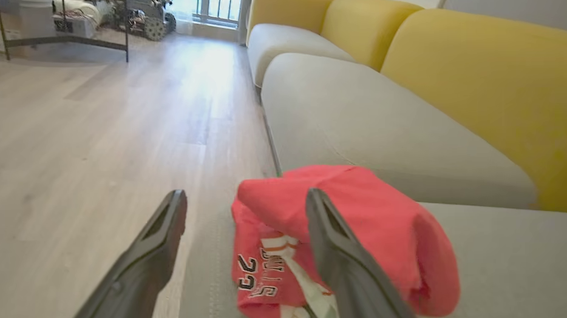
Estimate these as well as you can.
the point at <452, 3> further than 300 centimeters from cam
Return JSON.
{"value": false}
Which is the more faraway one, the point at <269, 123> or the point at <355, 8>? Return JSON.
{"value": "point at <355, 8>"}
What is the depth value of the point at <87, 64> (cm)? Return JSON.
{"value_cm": 180}
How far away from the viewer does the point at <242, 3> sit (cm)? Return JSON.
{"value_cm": 320}
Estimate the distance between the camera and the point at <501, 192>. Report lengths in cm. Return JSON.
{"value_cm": 72}
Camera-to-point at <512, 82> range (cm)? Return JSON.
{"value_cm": 92}
